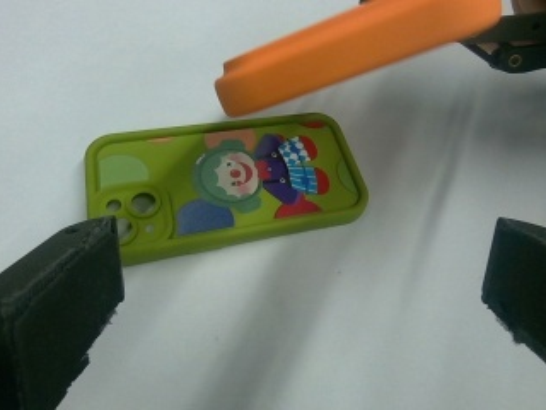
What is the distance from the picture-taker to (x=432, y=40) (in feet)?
0.278

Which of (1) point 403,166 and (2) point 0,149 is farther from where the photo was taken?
(1) point 403,166

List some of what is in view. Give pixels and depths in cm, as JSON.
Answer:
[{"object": "green clown phone case", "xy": [224, 183], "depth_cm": 20.5}]

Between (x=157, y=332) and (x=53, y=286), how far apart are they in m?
0.119

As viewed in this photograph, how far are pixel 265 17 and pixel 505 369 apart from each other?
0.291m

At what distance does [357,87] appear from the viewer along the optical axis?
0.277 meters

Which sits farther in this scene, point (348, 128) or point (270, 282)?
point (348, 128)

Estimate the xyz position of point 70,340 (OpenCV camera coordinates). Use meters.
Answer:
(-0.037, 0.025, 0.068)

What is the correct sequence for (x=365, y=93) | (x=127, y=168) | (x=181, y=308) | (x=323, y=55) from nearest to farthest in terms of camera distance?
(x=323, y=55) → (x=181, y=308) → (x=127, y=168) → (x=365, y=93)

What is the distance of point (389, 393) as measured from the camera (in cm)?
17.5

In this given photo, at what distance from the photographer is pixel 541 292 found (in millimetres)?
73

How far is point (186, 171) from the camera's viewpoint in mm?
205

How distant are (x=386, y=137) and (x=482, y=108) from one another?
3.71 inches

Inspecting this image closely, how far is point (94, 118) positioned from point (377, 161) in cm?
18.1

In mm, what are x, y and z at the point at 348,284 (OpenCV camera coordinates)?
(41, 42, 199)

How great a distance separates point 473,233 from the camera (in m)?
0.228

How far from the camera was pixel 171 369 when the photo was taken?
165 millimetres

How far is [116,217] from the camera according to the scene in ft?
0.611
